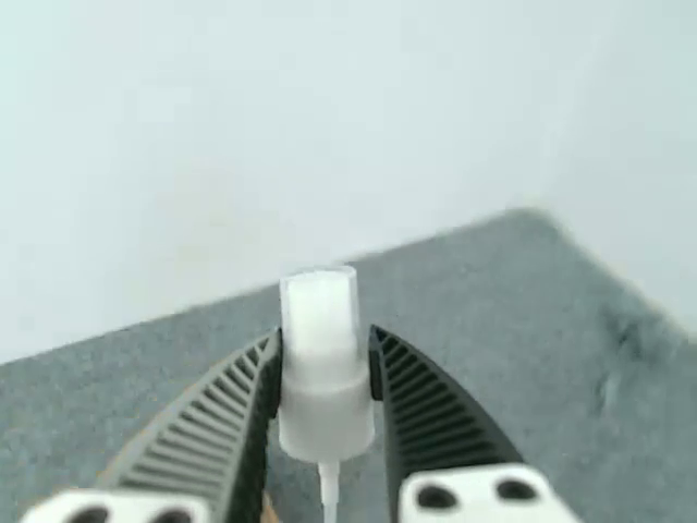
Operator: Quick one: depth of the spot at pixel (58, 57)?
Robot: 32.6 cm
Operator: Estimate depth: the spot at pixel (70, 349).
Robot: 47.3 cm
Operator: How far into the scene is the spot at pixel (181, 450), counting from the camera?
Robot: 8.3 cm
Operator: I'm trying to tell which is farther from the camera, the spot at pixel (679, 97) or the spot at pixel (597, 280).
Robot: The spot at pixel (597, 280)
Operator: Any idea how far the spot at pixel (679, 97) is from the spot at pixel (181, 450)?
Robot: 67.1 cm
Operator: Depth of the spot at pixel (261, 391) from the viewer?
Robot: 10.5 cm
